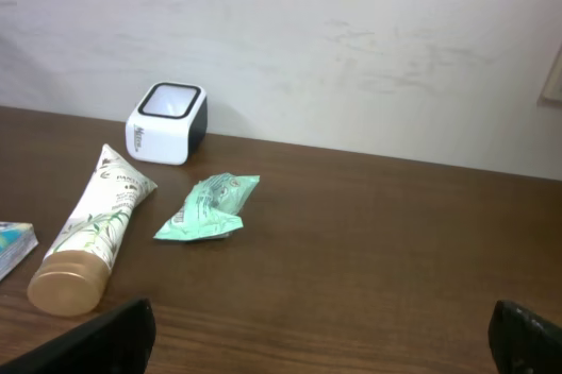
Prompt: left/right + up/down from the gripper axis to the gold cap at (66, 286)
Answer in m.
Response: Move the gripper 0.198 m left and 0.107 m down.

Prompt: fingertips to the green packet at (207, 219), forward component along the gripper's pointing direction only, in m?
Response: Roughly 0.233 m.

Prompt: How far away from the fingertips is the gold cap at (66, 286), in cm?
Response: Looks like 26.4 cm.

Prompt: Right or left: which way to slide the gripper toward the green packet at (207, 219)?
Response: Left, as far as I can tell.

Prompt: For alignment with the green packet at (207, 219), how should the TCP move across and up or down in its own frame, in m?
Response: Go 0.117 m left and 0.101 m down.

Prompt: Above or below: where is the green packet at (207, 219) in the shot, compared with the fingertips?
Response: The green packet at (207, 219) appears above the fingertips in the shot.

